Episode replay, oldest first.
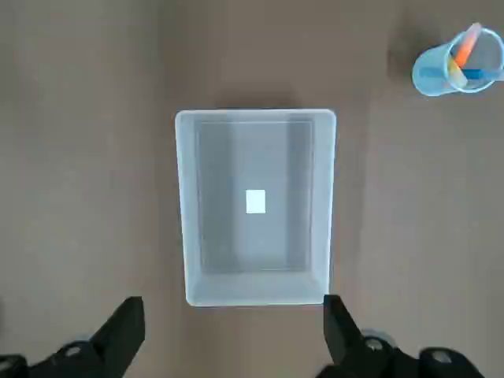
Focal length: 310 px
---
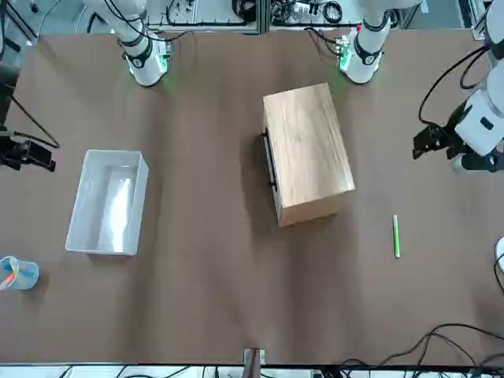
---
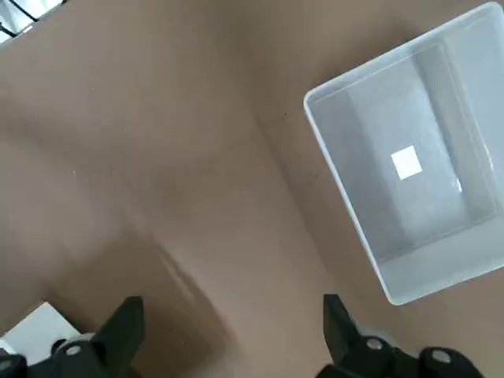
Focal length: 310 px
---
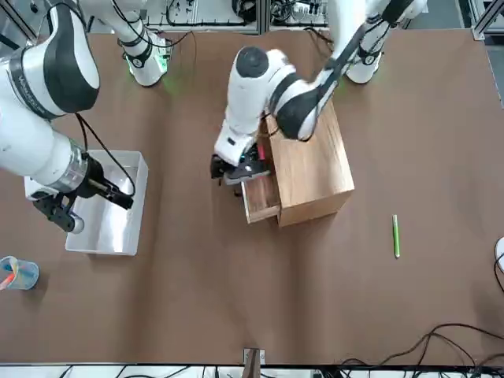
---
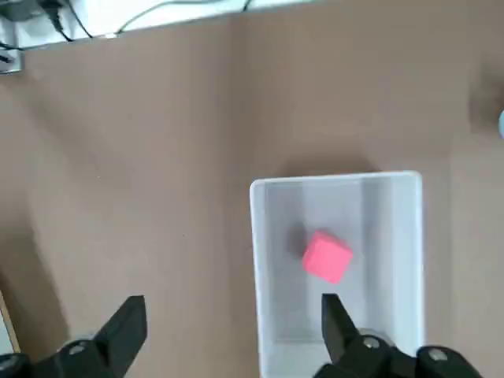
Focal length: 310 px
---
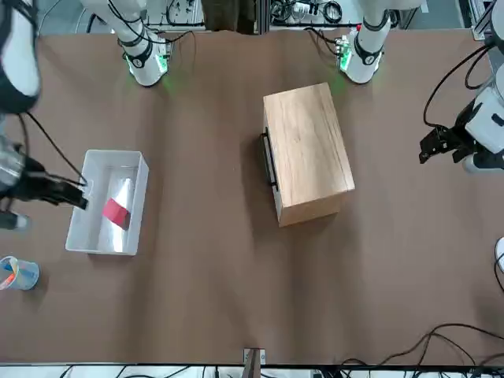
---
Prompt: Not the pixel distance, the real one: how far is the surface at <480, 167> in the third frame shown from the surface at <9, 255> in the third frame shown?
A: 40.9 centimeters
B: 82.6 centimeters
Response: B

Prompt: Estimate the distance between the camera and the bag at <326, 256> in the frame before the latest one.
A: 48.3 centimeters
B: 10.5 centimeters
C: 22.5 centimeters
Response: A

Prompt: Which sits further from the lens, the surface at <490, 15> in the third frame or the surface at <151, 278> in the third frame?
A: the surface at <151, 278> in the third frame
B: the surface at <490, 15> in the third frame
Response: A

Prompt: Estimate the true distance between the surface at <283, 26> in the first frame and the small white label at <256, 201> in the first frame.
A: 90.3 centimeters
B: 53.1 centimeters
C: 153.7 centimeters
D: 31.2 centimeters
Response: D

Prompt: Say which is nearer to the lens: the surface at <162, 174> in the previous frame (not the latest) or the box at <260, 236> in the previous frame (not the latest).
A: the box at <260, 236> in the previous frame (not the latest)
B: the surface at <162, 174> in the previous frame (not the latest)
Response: A

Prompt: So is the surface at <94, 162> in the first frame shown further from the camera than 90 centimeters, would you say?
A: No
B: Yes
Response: A

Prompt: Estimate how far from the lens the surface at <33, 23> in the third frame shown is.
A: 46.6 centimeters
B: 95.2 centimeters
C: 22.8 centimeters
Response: A

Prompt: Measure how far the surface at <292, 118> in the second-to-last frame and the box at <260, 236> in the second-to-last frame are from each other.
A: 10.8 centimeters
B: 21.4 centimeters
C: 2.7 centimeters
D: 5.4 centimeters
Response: B

